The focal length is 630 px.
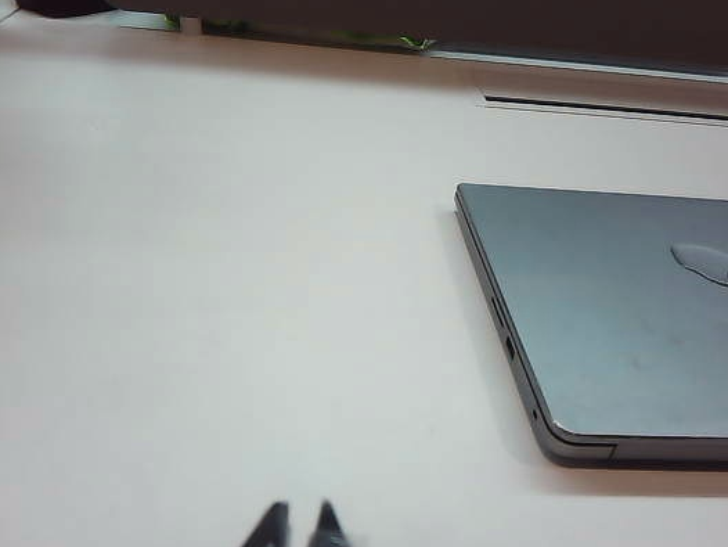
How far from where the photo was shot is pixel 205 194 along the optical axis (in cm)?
42.9

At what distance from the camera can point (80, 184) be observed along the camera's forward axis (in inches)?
16.63

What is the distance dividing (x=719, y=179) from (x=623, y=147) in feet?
0.273

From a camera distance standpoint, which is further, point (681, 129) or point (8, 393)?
point (681, 129)

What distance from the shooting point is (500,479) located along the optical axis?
261mm

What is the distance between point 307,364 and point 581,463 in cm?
13.1

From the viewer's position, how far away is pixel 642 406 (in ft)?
0.904

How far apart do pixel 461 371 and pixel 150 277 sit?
0.176 m

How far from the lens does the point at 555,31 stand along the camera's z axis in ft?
2.385

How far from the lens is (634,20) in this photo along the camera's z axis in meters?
0.721

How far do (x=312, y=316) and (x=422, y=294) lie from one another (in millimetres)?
68

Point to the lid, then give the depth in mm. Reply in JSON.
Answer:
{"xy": [616, 316], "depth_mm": 327}

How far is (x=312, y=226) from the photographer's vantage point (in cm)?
40.9

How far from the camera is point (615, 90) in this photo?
706 millimetres

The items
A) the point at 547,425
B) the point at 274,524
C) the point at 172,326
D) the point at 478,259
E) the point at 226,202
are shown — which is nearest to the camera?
the point at 274,524

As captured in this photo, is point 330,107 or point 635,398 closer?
point 635,398

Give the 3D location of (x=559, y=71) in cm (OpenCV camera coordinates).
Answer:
(23.3, -24.0, 75.1)

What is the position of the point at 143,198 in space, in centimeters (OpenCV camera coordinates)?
(-14.5, -4.9, 41.5)
